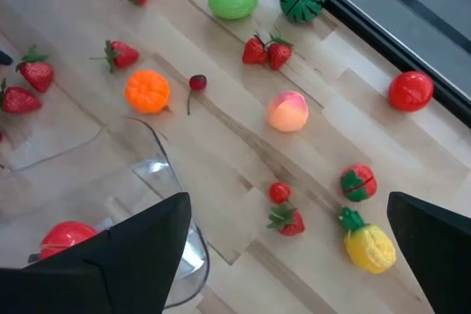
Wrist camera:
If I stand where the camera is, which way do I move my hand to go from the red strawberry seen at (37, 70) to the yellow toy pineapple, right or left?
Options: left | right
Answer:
right
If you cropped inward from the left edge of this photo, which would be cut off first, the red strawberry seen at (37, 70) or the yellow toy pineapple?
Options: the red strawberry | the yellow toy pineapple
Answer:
the red strawberry
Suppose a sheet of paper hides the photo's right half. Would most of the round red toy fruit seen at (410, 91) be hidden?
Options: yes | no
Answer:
yes
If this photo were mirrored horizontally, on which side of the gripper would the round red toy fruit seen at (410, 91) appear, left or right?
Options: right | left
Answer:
left
